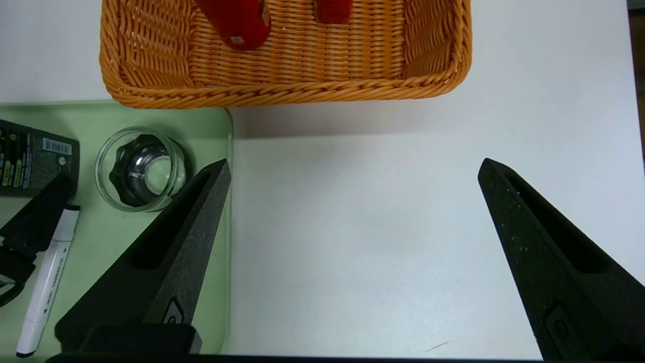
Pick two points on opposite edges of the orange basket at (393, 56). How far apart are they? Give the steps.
Actual span: about 29.4 cm
Edges: (100, 54), (471, 54)
Apparent span = 471 - 100 = 371 px
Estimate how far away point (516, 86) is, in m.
0.346
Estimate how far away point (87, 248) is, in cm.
33.5
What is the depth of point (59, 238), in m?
0.325
